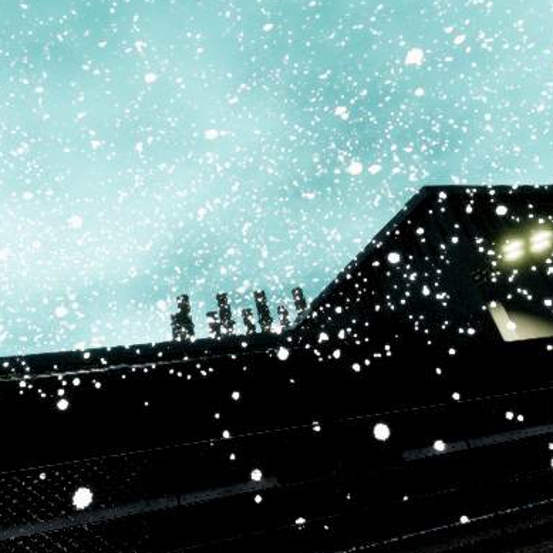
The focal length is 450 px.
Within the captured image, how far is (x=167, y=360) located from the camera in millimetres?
29129

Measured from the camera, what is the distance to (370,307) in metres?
36.3

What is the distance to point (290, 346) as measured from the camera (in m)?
32.8

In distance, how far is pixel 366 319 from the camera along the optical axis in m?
37.8

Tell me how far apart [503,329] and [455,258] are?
4.55 meters

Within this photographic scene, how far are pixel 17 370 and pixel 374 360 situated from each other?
2182cm

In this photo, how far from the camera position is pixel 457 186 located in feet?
97.0

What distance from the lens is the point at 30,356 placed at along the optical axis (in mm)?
25893

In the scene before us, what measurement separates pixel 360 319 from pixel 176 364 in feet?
54.4

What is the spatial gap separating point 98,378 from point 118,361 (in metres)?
2.14

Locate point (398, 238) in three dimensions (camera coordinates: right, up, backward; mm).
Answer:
(8380, 2869, -33218)

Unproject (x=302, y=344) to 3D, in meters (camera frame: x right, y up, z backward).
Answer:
(1.57, -4.60, -33.15)

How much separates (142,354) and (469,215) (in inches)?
877

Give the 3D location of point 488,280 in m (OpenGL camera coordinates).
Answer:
(11.58, -0.04, -27.29)

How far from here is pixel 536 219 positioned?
105 feet

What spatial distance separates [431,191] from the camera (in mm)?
28618

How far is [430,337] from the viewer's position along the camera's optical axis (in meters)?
31.4

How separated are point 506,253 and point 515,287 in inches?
158
